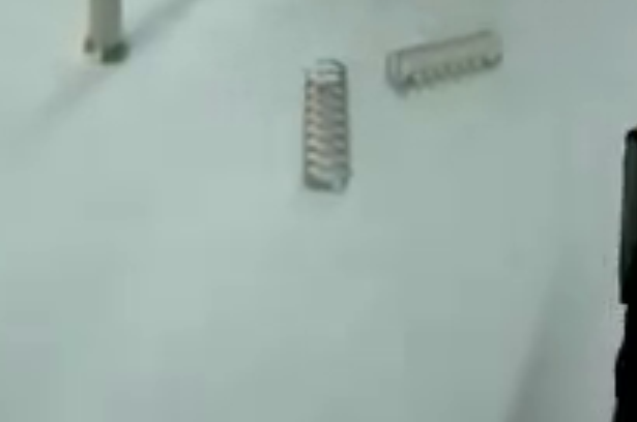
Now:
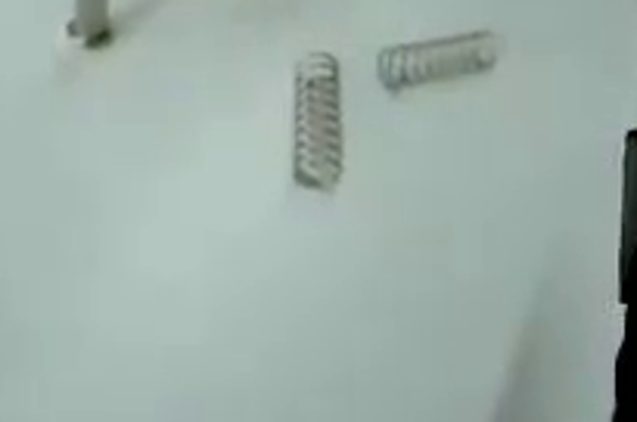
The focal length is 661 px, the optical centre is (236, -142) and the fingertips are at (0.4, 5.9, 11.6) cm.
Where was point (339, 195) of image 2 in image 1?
[347, 198]
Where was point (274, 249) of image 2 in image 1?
[283, 255]
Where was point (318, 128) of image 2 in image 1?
[327, 132]
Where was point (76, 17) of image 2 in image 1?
[89, 34]
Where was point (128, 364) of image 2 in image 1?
[141, 367]
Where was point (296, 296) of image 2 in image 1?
[306, 297]
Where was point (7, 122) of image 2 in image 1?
[21, 139]
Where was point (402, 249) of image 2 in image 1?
[409, 250]
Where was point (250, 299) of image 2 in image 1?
[260, 301]
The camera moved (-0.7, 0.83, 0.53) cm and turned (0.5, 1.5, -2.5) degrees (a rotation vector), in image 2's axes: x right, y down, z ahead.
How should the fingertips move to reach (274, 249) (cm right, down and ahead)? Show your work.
In image 1: (283, 255)
Lens distortion: noticeable, but triangulation still works here
With the camera's turn undone = (283, 255) rotated by (-0.5, -1.5, 2.5) degrees = (248, 264)
Disparity in x = 248 − 274 = -26 px
Pixels from centre = 248 − 236 = 12 px
Depth = (focal length × move right − pixels from centre × move ahead) / disparity = (661 × (-0.7) − 12 × 0.53) / (-26) = (-462.7 − 6.36) / (-26) = -469.06 / (-26) = 18.0 cm
Right of the camera ≈ 1.2 cm
Down from the camera ≈ 12.2 cm
Offset = (right, down, depth) − fingertips = (1.2, 12.2, 18.0) − (0.4, 5.9, 11.6) = (0.8, 6.3, 6.4) cm
Would closing now pinch that exact spot? no
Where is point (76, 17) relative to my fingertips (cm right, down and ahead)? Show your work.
In image 1: (89, 34)
Lens distortion: too large to triangulate
Depth ≈ 22.9 cm
Right of the camera ≈ -5.8 cm
Down from the camera ≈ 5.7 cm
Offset = (right, down, depth) − fingertips = (-5.8, 5.7, 22.9) − (0.4, 5.9, 11.6) = (-6.2, -0.2, 11.3) cm
Would closing now pinch that exact spot? no
